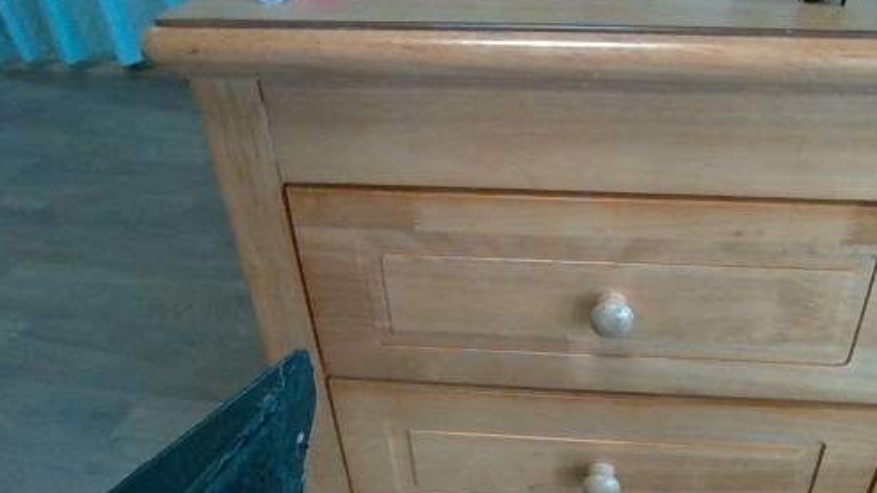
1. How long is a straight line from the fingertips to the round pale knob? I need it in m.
approximately 0.300 m
